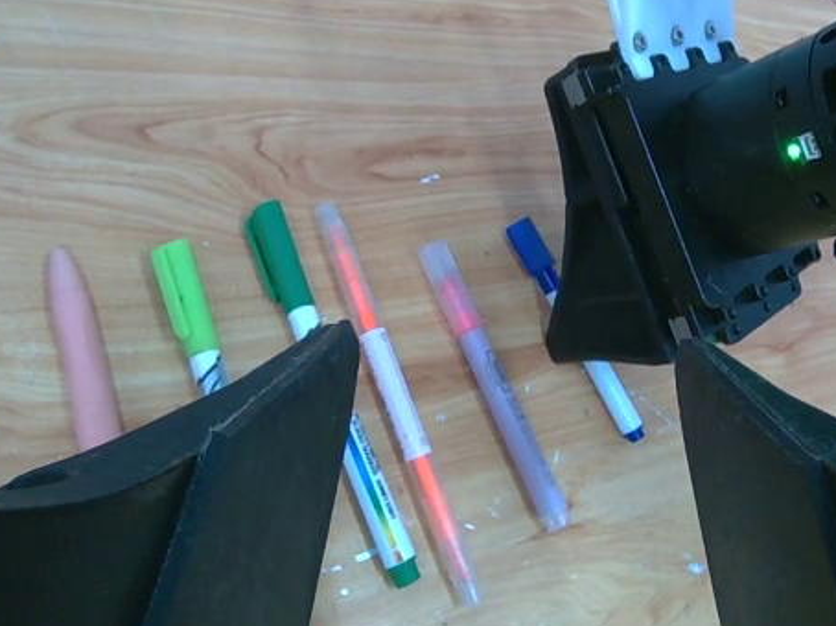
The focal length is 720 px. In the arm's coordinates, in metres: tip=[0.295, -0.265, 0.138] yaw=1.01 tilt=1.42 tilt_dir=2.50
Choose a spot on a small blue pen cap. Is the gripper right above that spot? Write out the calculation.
Small blue pen cap: at (525, 236)
Going straight down, the gripper lands at: (358, 468)
Error right in the image ≈ 0.059 m
Error up in the image ≈ 0.107 m
Image right, in the arm's axes = (cos(yaw), sin(yaw)) = (cos(1.01), sin(1.01)) = (0.532, 0.847)
Image up, in the arm's axes = (-sin(yaw), cos(yaw)) = (-0.847, 0.532)
Move = error right × image right + error up × image up = 0.059 × (0.532, 0.847) + 0.107 × (-0.847, 0.532) = (-0.059, 0.107) m
New position = tip + move = (0.295, -0.265) + (-0.059, 0.107) = (0.236, -0.158) m
Length of the move = √((-0.059)² + 0.107²) = 0.122 m
Lined up (within 0.02 m)? 0.122 ≥ 0.02, so no
